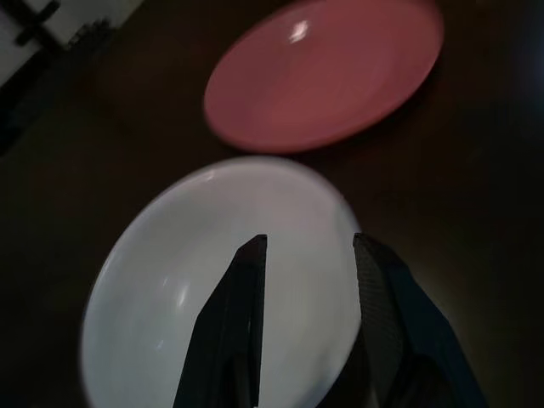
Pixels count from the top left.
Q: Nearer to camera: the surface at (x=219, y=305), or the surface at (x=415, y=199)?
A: The surface at (x=219, y=305).
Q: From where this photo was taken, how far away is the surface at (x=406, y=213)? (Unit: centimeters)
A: Roughly 19.5 cm.
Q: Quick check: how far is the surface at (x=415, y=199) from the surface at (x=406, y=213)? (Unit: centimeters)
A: Roughly 1.0 cm.
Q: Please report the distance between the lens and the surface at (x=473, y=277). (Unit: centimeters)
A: Roughly 16.2 cm.
